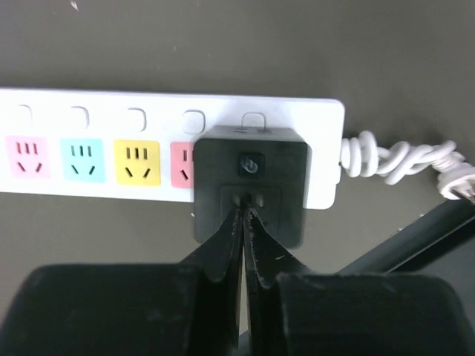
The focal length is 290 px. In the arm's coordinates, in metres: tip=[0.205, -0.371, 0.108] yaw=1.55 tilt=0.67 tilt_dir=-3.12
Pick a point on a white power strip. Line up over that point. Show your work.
White power strip: at (90, 119)
Going straight down, the gripper lands at: (248, 179)
Offset right in the picture: about -0.111 m
Offset up in the picture: about 0.050 m
Picture right, in the arm's axes = (cos(yaw), sin(yaw)) = (cos(1.55), sin(1.55)) = (0.021, 1.000)
Picture up, in the arm's axes = (-sin(yaw), cos(yaw)) = (-1.000, 0.021)
Move = offset right * picture right + offset up * picture up = -0.111 * (0.021, 1.000) + 0.050 * (-1.000, 0.021) = (-0.052, -0.110) m
Goal = tip + move = (0.205, -0.371) + (-0.052, -0.110) = (0.153, -0.481) m
Distance to move = sqrt((-0.052)^2 + (-0.110)^2) = 0.122 m
Lined up to begin with (within 0.02 m)? 0.122 >= 0.02, so no
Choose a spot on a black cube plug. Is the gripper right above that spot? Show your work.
Black cube plug: at (251, 179)
Going straight down, the gripper lands at: (248, 179)
Offset right in the picture: about 0.005 m
Offset up in the picture: about 0.019 m
Picture right, in the arm's axes = (cos(yaw), sin(yaw)) = (cos(1.55), sin(1.55)) = (0.021, 1.000)
Picture up, in the arm's axes = (-sin(yaw), cos(yaw)) = (-1.000, 0.021)
Move = offset right * picture right + offset up * picture up = 0.005 * (0.021, 1.000) + 0.019 * (-1.000, 0.021) = (-0.019, 0.005) m
Goal = tip + move = (0.205, -0.371) + (-0.019, 0.005) = (0.186, -0.366) m
Distance to move = sqrt((-0.019)^2 + 0.005^2) = 0.01965 m
Lined up (within 0.02 m)? 0.01965 < 0.02, so yes
